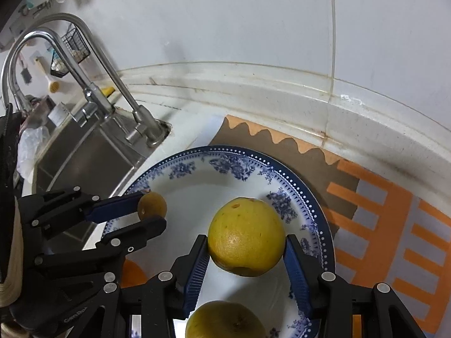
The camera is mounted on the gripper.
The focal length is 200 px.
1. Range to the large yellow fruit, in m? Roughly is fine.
0.10 m
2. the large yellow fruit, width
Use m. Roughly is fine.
0.04 m
